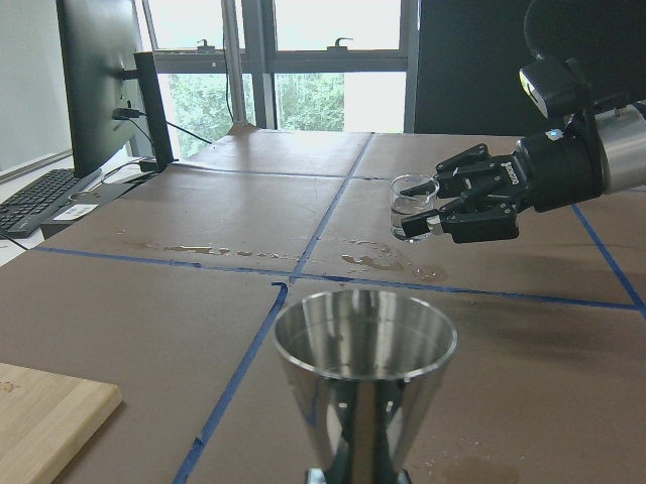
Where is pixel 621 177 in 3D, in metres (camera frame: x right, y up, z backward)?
(0.250, 0.056, -0.392)

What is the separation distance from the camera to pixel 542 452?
0.350 metres

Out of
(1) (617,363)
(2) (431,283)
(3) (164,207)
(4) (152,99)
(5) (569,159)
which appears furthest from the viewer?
(4) (152,99)

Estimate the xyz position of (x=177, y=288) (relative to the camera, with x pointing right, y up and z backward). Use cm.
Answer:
(-17.9, -5.4, -57.3)

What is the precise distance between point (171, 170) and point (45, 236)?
0.276 meters

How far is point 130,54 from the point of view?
3.637ft

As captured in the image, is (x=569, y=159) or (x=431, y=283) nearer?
(x=569, y=159)

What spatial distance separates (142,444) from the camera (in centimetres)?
36.5

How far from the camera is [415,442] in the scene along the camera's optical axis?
0.364 metres

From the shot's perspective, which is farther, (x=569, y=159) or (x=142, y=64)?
(x=142, y=64)

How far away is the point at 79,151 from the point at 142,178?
0.932 feet

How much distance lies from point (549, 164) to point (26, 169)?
1426mm

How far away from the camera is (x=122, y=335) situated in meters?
0.491

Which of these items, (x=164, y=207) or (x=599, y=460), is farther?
(x=164, y=207)

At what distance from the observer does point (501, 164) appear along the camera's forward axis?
17.44 inches

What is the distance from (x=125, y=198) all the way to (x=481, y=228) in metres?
0.679

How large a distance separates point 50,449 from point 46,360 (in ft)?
0.461

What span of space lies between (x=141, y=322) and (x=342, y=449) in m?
0.372

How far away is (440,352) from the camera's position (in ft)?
0.706

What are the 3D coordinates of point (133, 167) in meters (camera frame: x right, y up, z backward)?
(-0.540, 0.219, -1.336)

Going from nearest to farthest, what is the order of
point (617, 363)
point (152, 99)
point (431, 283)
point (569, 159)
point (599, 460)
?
point (599, 460) < point (569, 159) < point (617, 363) < point (431, 283) < point (152, 99)

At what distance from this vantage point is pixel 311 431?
0.686 feet

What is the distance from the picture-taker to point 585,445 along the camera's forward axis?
13.96 inches
